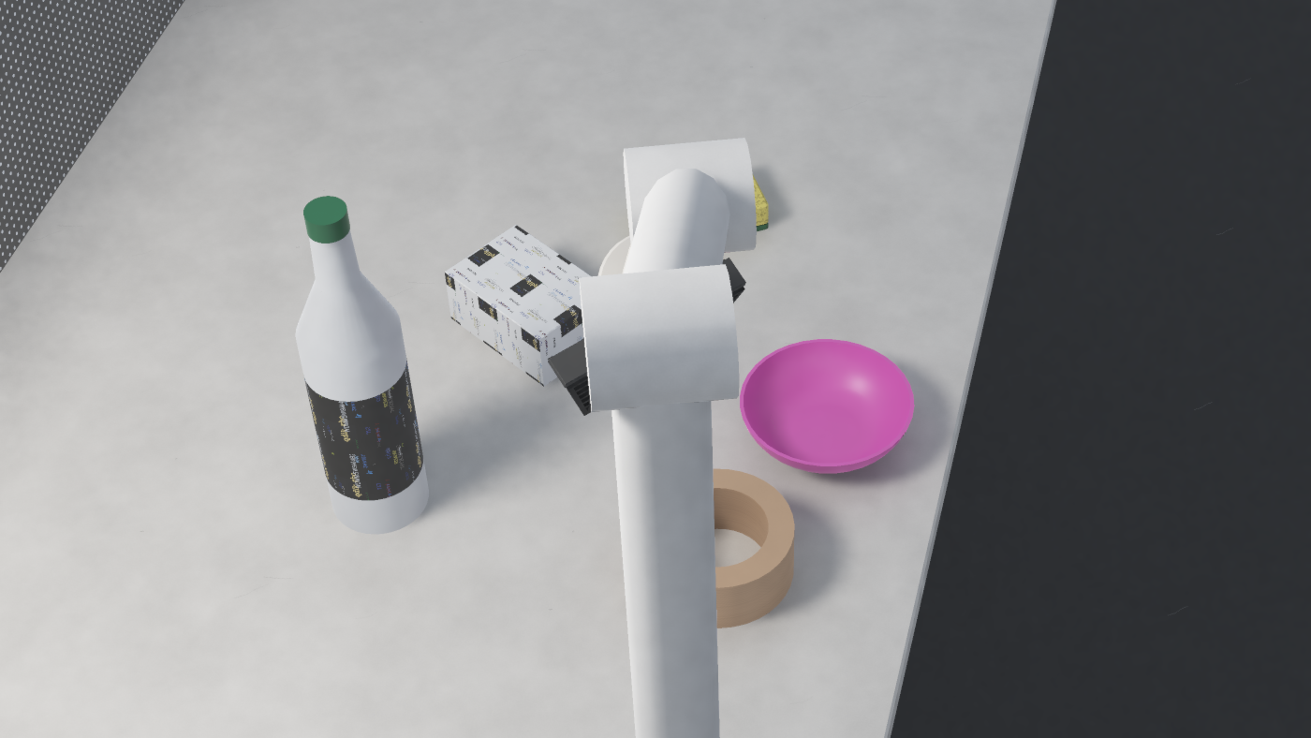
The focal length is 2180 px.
Q1. What distance separates the surface at (577, 671) from the camera, in m? No need to be exact. Number only.
A1. 1.6

Q2. From this vantage point, how far off is the box located at (519, 301), in m? No need to be exact. Number only.
A2. 1.8

Q3. What's the distance from my viewpoint to the bottle located at (358, 384), in m? No need to be exact. Number only.
A3. 1.6

Q4. Is it more than 0.81 meters from the camera to the bowl located at (826, 405)?
A4. yes

Q5. The surface at (728, 735) — depth, in m? No need to be exact. Number only.
A5. 1.5

Q6. Depth estimate for the surface at (1223, 382), please. In m, please. No need to be exact. Number only.
A6. 2.8

